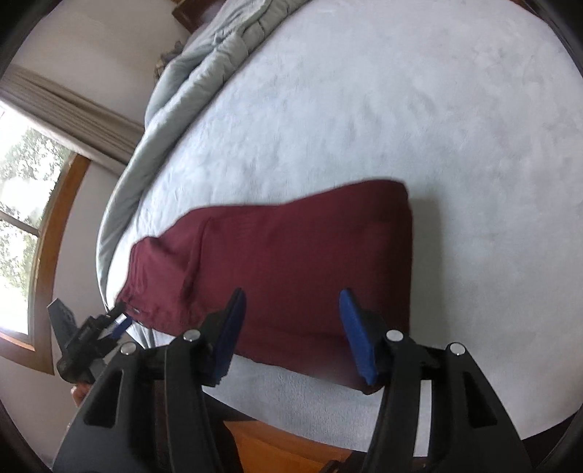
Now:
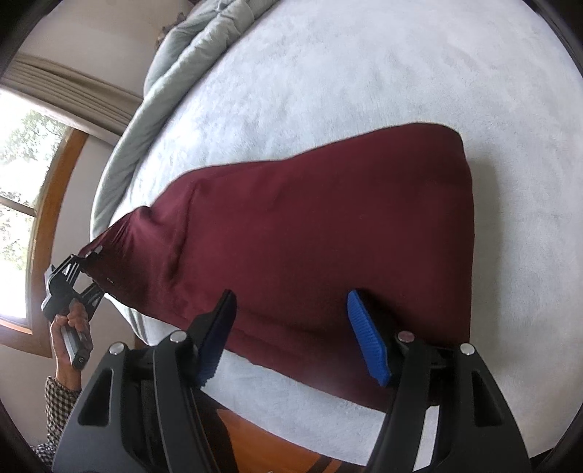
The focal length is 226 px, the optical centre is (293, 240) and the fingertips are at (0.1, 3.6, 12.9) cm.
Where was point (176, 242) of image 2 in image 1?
[191, 269]
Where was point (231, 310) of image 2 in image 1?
[242, 307]
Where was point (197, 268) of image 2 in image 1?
[210, 290]
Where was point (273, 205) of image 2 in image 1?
[270, 242]
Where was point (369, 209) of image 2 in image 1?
[338, 244]
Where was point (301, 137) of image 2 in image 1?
[290, 183]
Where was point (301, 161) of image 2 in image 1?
[290, 207]
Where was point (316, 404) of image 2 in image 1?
[308, 394]
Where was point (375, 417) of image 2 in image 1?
[357, 400]
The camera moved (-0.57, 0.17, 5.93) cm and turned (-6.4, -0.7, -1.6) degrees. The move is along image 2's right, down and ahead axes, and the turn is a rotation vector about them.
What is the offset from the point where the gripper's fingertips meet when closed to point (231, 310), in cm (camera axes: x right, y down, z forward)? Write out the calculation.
In image 1: (242, 307)
Lens distortion: too large to triangulate
Estimated depth ≈ 11.0 cm
Right of the camera ≈ -3.2 cm
Down from the camera ≈ 3.6 cm
From the fingertips = (right, down, depth) − fingertips = (-3.2, 3.6, 11.0) − (0.1, 3.6, 12.9) = (-3.3, 0.0, -1.9) cm
Is that point where the fingertips would close? maybe
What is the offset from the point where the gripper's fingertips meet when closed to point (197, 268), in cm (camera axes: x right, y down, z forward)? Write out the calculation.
In image 1: (210, 290)
Lens distortion: small
Corrected for the turn = (210, 290) rotated by (6.4, 0.7, 1.6) degrees = (214, 262)
Disparity in x = 214 − 197 = 17 px
Pixels from centre = 214 − 293 = -79 px
Depth = (focal length × move right − pixels from centre × move ahead) / disparity = (226 × (-0.57) − (-79) × 5.93) / 17 = (-128.82 − (-468.47)) / 17 = 339.65 / 17 = 20.0 cm
Right of the camera ≈ -9.1 cm
Down from the camera ≈ 2.6 cm
From the fingertips = (right, down, depth) − fingertips = (-9.1, 2.6, 20.0) − (0.1, 3.6, 12.9) = (-9.2, -1.0, 7.1) cm
Is that point where the fingertips would close? no
